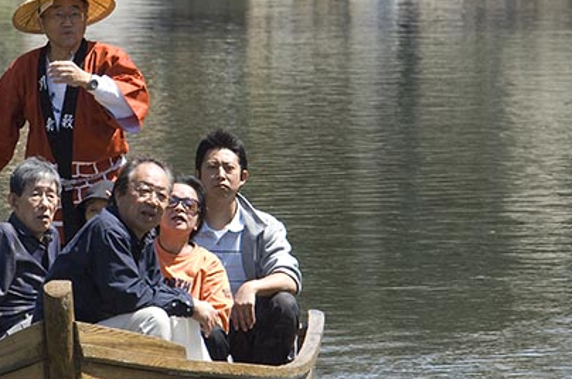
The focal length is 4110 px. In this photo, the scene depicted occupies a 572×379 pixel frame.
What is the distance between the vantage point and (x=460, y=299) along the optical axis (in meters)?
20.5

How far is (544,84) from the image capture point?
35.7 meters

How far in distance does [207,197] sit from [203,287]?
0.68 meters

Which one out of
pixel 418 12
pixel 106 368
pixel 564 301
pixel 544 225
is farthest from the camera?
pixel 418 12

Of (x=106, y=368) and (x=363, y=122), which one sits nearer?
(x=106, y=368)

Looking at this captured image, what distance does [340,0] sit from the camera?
53.3 meters

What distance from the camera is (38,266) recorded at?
49.3 ft

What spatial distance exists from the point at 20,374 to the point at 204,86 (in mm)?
22470

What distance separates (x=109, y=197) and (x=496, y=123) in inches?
595

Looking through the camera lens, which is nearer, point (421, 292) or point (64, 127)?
point (64, 127)

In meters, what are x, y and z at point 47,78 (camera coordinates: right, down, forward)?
(-0.96, -0.45, 16.61)

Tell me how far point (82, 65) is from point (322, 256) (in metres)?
6.05

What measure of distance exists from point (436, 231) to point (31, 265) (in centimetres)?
887

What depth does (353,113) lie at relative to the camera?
32.9 metres

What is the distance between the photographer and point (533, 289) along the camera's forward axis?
20834mm

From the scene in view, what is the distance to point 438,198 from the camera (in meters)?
25.6

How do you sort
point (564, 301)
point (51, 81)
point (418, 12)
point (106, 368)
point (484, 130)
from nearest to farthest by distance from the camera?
point (106, 368), point (51, 81), point (564, 301), point (484, 130), point (418, 12)

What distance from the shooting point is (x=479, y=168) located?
27574 mm

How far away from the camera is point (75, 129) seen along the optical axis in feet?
54.7

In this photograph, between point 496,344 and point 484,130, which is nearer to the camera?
point 496,344

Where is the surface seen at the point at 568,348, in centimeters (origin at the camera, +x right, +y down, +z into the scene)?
(127, 71, 1844)

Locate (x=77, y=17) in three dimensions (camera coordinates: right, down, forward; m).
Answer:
(-0.84, -0.69, 16.51)

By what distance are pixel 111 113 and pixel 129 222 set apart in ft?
7.10
